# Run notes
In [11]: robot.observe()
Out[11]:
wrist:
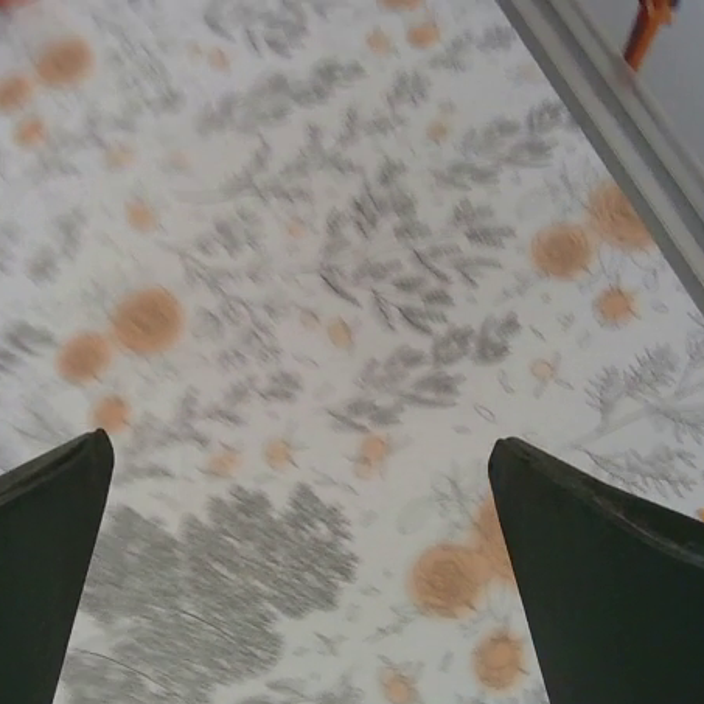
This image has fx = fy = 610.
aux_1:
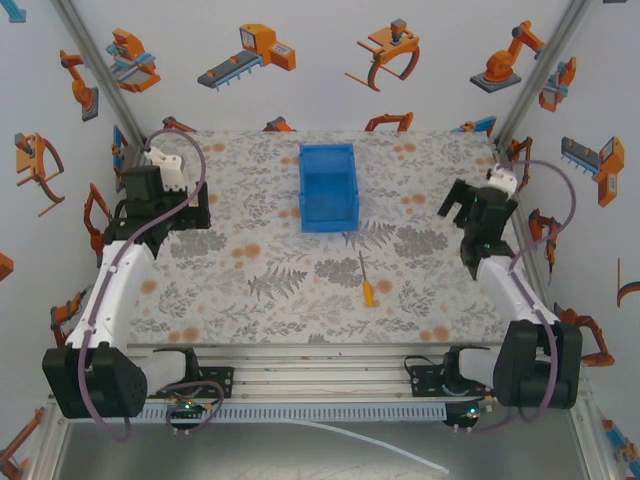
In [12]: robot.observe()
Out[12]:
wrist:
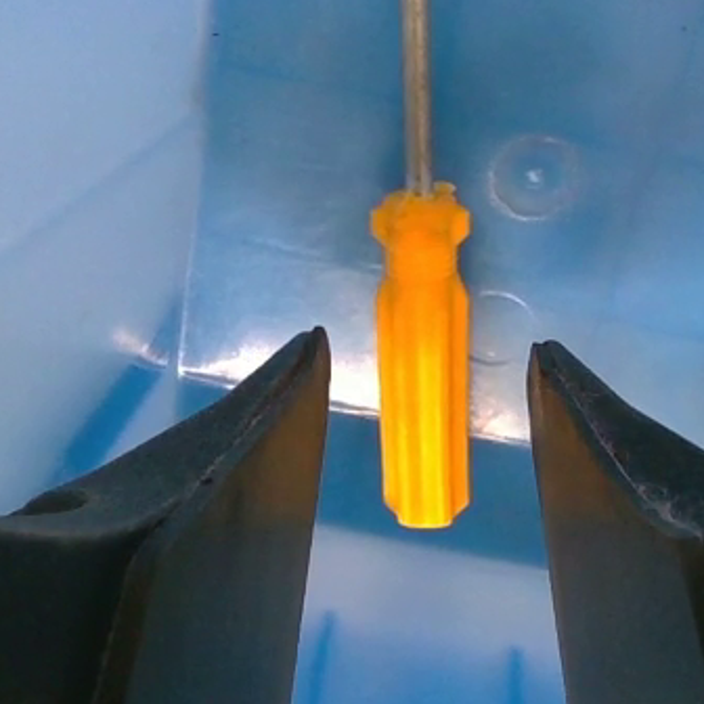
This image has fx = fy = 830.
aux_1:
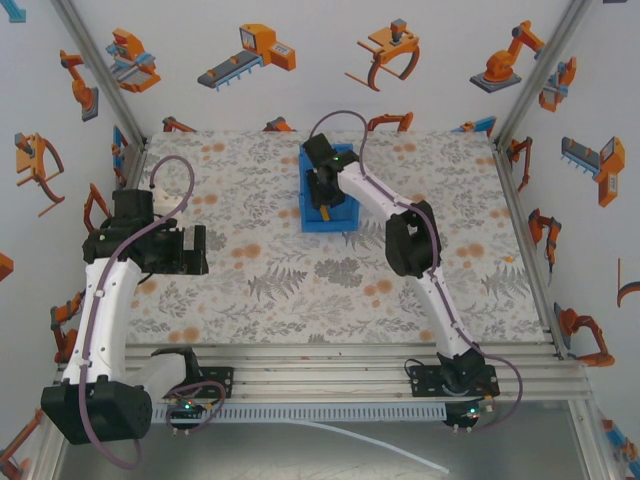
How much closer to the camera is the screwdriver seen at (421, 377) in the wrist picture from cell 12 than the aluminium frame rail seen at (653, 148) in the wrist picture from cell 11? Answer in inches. 7.4
